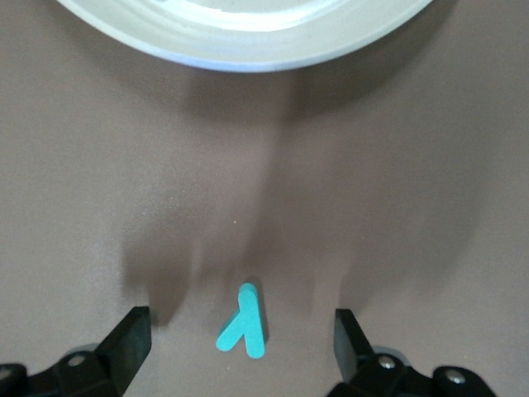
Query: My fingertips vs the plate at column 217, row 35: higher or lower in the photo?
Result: lower
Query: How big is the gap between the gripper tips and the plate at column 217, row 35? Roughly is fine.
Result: 13 centimetres
